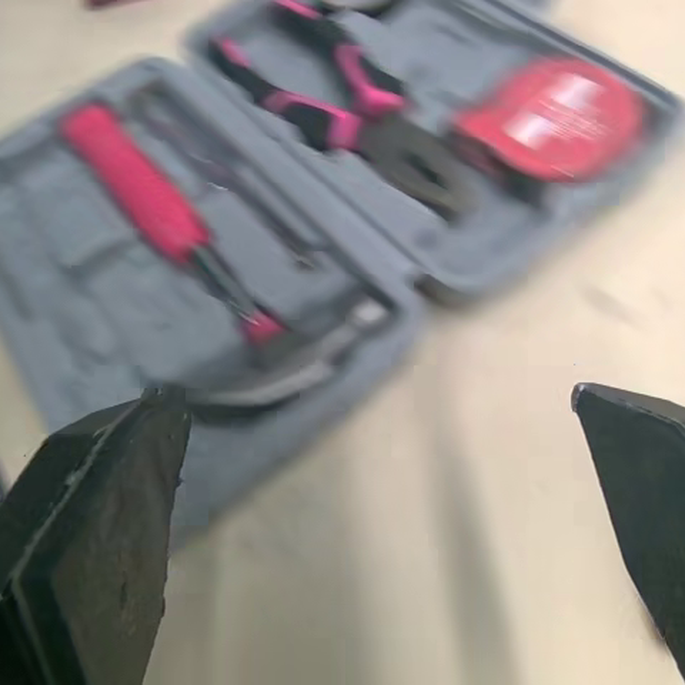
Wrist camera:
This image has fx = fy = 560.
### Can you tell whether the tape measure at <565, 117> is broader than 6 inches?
No

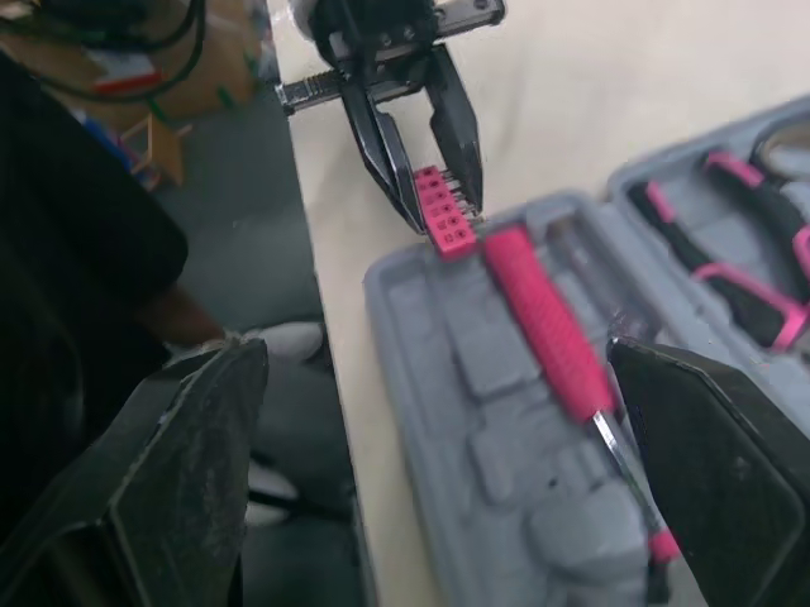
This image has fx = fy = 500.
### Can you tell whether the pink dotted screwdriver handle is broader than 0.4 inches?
Yes

